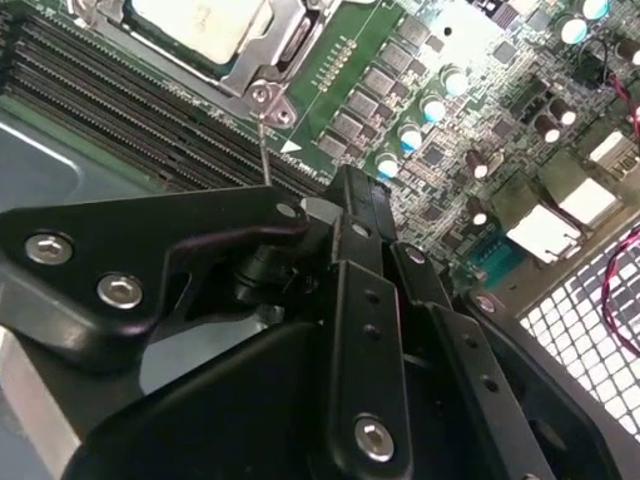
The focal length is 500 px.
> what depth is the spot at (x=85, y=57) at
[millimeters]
About 187 millimeters from the camera.
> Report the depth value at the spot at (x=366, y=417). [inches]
Maybe 2.7 inches.
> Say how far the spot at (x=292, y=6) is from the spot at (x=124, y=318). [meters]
It's about 0.136 meters.
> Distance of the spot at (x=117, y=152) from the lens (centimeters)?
Around 21.0 centimeters.
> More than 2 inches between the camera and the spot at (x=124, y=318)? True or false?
true
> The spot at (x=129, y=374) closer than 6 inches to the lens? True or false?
true
